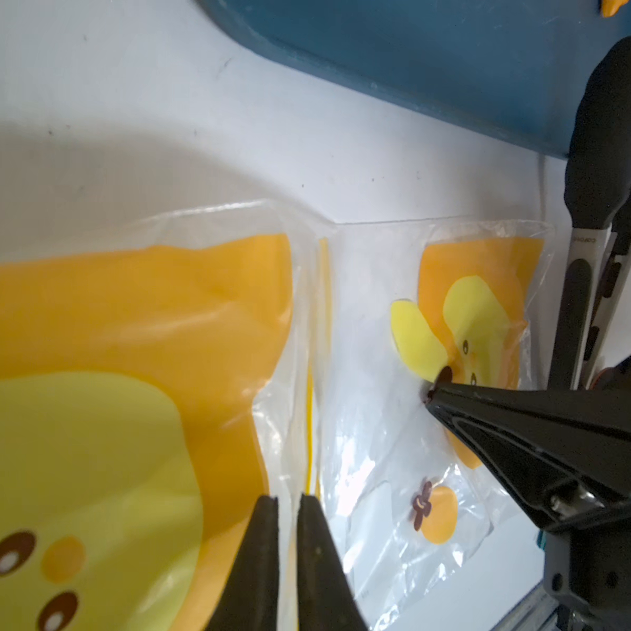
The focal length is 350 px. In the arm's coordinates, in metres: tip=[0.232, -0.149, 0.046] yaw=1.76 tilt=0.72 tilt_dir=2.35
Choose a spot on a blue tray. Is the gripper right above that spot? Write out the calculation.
Blue tray: pixel (485, 64)
Going straight down, the gripper lands at: (250, 477)
Gap right in the image ≈ 0.125 m
Gap up in the image ≈ 0.153 m
Image right, in the arm's axes = (cos(yaw), sin(yaw)) = (cos(1.76), sin(1.76)) = (-0.188, 0.982)
Image up, in the arm's axes = (-sin(yaw), cos(yaw)) = (-0.982, -0.188)
Move = gap right · image right + gap up · image up = 0.125 · (-0.188, 0.982) + 0.153 · (-0.982, -0.188) = (-0.174, 0.094) m
New position = tip + move = (0.232, -0.149) + (-0.174, 0.094) = (0.058, -0.055) m
Length of the move = √((-0.174)² + 0.094²) = 0.198 m
Lined up (within 0.02 m)? 0.198 ≥ 0.02, so no
